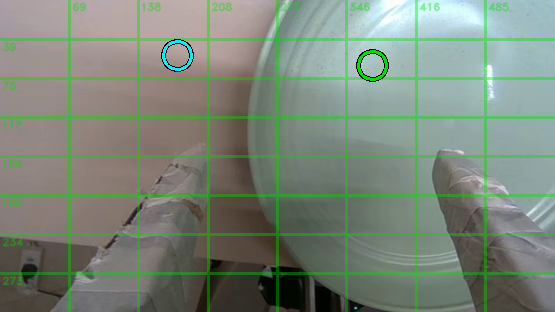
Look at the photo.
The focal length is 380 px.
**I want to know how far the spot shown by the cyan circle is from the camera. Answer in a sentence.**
It's 18.0 centimeters away.

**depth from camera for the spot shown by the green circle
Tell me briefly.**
Depth: 18.9 centimeters.

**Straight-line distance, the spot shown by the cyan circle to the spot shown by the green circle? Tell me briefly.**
9.2 centimeters or so.

